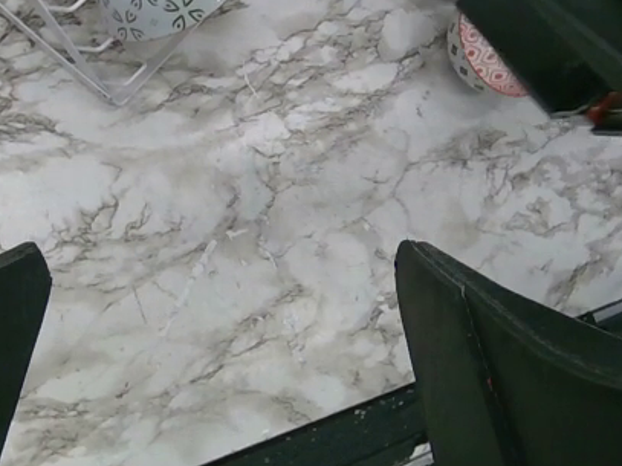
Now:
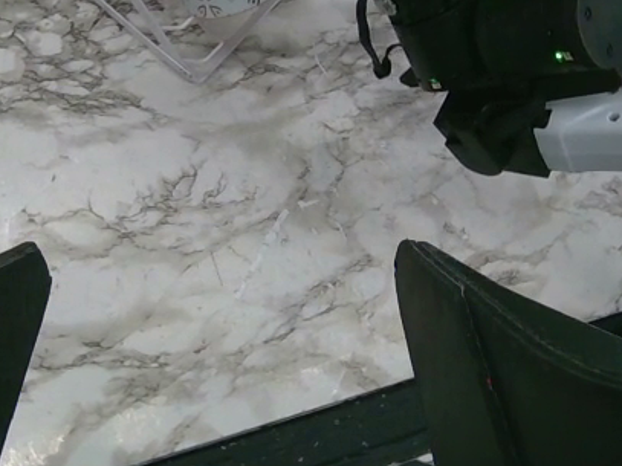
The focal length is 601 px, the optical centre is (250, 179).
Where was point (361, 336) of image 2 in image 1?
[292, 370]
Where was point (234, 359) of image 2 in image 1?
[159, 402]
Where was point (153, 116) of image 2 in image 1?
[70, 142]
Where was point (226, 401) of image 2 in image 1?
[151, 447]
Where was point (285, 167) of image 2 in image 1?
[213, 195]
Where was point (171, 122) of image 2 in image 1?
[90, 148]
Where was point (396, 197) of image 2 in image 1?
[328, 224]
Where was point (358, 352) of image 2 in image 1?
[289, 386]
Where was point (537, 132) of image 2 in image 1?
moved
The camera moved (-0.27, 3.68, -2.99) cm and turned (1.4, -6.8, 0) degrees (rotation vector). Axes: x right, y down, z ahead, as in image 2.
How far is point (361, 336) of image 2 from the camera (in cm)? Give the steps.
Same point in image 1: (292, 370)
Lens distortion: small
Corrected for the turn = (292, 370) rotated by (-1.4, 6.8, 0) degrees = (365, 389)
Disparity in y = 389 − 336 = 53 px
Pixels from centre = 389 − 179 = 210 px
Depth = (focal length × move down − pixels from centre × move ahead) / disparity = (601 × 3.68 − 210 × (-2.99)) / 53 = (2211.68 − (-627.9)) / 53 = 2839.58 / 53 = 53.6 cm
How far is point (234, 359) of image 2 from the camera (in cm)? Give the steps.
Same point in image 1: (159, 402)
Lens distortion: small
Corrected for the turn = (159, 402) rotated by (-1.4, 6.8, 0) degrees = (231, 416)
Disparity in y = 416 − 359 = 57 px
Pixels from centre = 416 − 179 = 237 px
Depth = (focal length × move down − pixels from centre × move ahead) / disparity = (601 × 3.68 − 237 × (-2.99)) / 57 = (2211.68 − (-708.63)) / 57 = 2920.31 / 57 = 51.2 cm
